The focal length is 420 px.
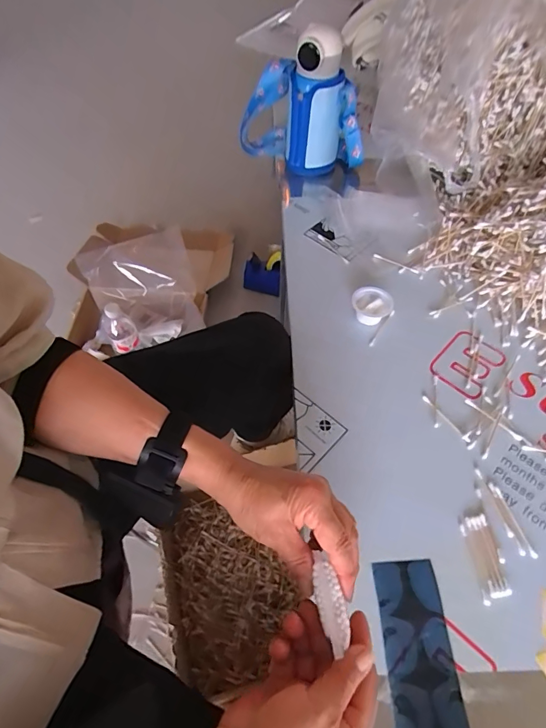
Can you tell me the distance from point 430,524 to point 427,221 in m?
0.464

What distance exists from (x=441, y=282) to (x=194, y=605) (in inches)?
26.54

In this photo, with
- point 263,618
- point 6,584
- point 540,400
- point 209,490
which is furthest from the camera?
point 263,618

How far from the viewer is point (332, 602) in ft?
1.014

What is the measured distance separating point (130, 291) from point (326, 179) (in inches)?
23.62

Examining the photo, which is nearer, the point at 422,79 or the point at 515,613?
the point at 515,613

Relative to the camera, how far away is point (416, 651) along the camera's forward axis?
14.71 inches

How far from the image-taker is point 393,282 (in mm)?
628

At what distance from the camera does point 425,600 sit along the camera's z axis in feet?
1.300

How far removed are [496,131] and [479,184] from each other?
0.090 meters

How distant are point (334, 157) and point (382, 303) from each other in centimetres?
36.6

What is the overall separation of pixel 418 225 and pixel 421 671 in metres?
0.586

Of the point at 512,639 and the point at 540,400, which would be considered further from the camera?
the point at 540,400

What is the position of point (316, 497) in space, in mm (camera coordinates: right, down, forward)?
(34, 103, 322)

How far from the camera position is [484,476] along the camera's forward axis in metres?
0.460

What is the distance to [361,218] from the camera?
2.258ft

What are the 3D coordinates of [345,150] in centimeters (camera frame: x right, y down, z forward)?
(13.3, -39.1, 76.7)

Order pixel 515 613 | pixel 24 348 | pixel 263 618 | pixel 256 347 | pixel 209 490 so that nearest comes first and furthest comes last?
pixel 24 348 → pixel 209 490 → pixel 515 613 → pixel 256 347 → pixel 263 618

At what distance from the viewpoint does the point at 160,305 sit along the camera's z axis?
1112mm

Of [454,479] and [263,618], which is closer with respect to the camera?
[454,479]

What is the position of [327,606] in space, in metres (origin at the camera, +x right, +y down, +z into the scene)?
(0.040, 0.178, 0.308)

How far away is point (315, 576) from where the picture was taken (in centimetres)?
31.9

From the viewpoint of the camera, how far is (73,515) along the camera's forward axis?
332 mm
